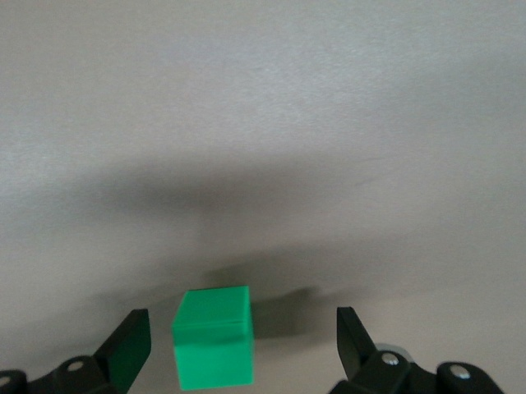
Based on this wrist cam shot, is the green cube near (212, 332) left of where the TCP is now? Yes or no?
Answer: yes
